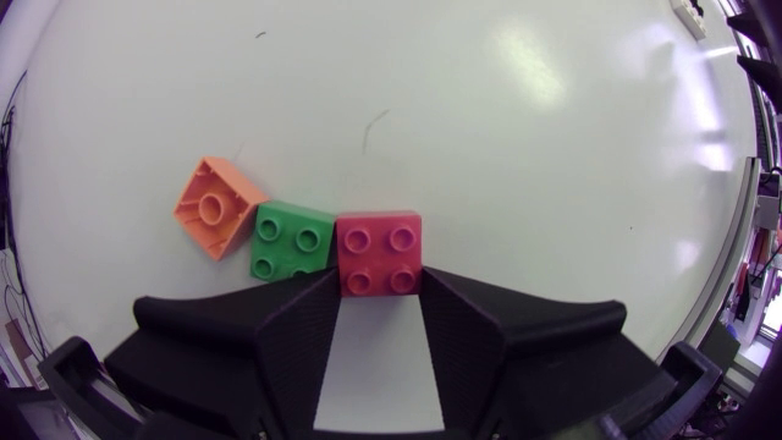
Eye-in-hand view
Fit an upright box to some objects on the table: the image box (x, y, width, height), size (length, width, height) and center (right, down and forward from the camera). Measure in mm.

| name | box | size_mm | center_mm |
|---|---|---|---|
| orange toy brick | [174, 156, 95, 104] | [37, 37, 24] | [-74, -5, 107] |

